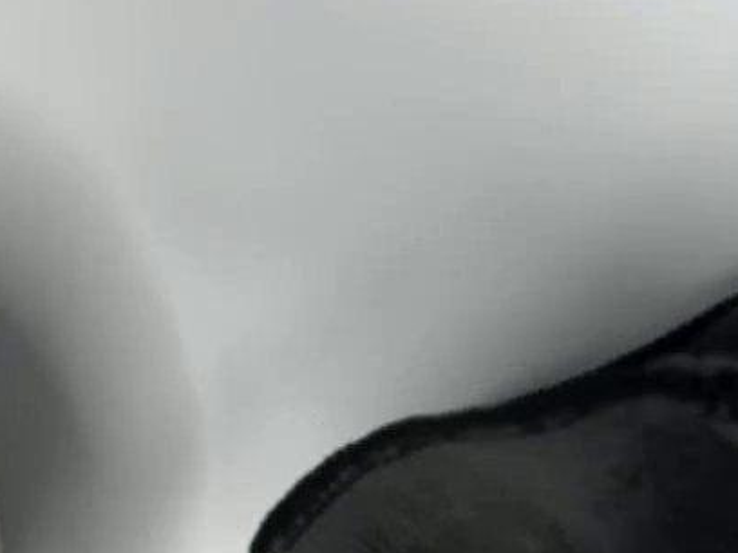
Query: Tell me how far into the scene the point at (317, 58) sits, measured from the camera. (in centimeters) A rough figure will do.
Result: roughly 30 cm
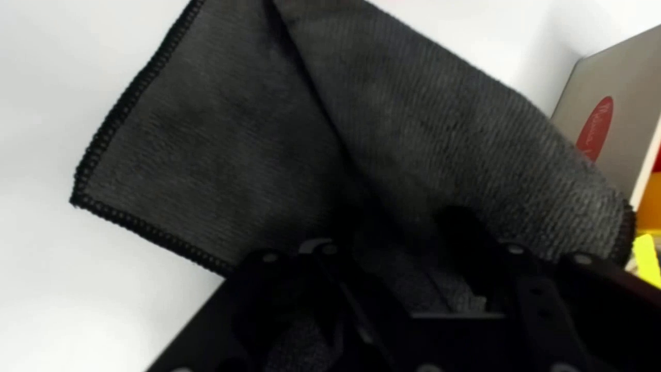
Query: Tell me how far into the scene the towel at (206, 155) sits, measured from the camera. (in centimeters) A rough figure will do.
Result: roughly 15 cm
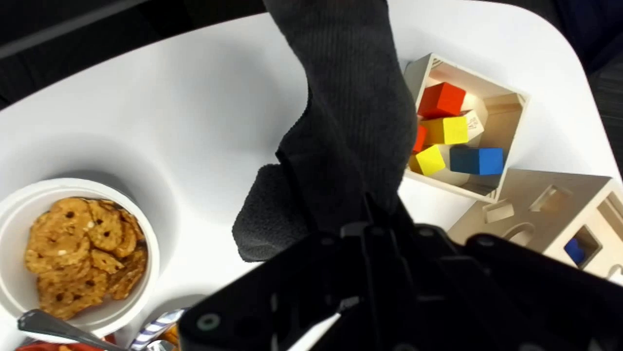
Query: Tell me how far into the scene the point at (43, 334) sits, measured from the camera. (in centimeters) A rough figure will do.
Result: roughly 31 cm
